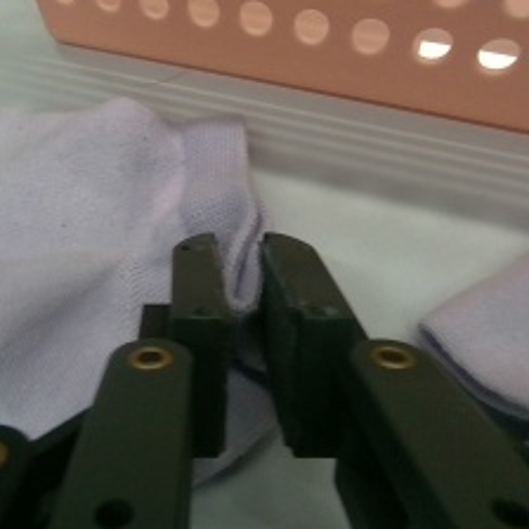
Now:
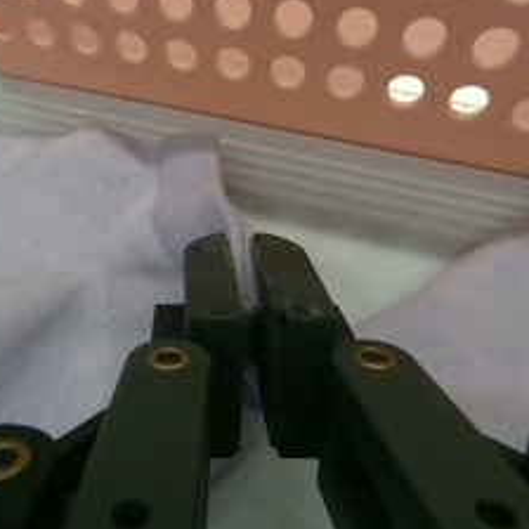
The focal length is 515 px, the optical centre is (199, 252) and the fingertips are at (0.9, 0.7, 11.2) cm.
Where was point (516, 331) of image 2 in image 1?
out of view
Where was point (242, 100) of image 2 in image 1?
[290, 64]
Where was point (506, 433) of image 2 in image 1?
out of view
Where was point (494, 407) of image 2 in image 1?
out of view
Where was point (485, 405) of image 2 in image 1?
out of view
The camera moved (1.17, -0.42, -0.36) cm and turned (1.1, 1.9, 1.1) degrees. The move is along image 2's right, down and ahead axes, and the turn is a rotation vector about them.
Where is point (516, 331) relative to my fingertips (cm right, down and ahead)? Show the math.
Match in image 1: out of view, so can't triangulate
Depth ≈ 8.8 cm
Right of the camera = (x - centre x) × depth / focal length = (516 - 199) × 8.8 / 515 = 5.4 cm
Down from the camera = (y - centre y) × depth / focal length = (331 - 252) × 8.8 / 515 = 1.3 cm
From the fingertips = (right, down, depth) - fingertips = (5.4, 1.3, 8.8) - (0.9, 0.7, 11.2) = (4.5, 0.6, -2.4) cm
Would the fingertips close on that exact spot? maybe
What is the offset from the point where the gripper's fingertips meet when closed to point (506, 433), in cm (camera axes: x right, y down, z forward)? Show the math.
Match in image 1: out of view, so can't triangulate
Depth ≈ 7.9 cm
Right of the camera = (x - centre x) × depth / focal length = (506 - 199) × 7.9 / 515 = 4.7 cm
Down from the camera = (y - centre y) × depth / focal length = (433 - 252) × 7.9 / 515 = 2.8 cm
From the fingertips = (right, down, depth) - fingertips = (4.7, 2.8, 7.9) - (0.9, 0.7, 11.2) = (3.8, 2.1, -3.3) cm
Would the fingertips close on that exact spot? maybe
